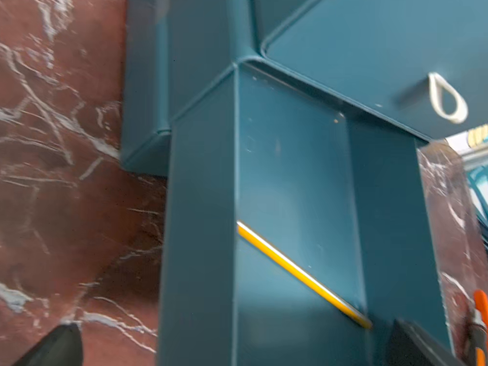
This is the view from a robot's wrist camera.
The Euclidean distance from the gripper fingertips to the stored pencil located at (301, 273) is 13 centimetres.
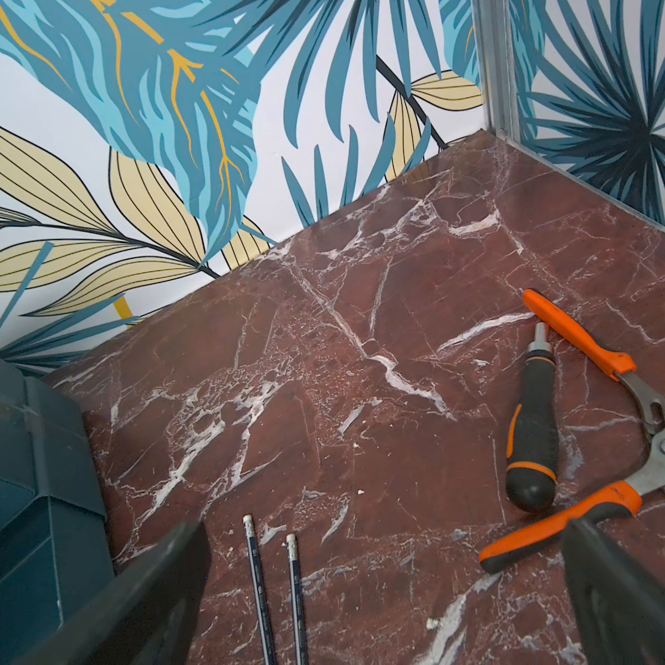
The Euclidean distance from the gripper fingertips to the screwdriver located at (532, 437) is 20 centimetres.
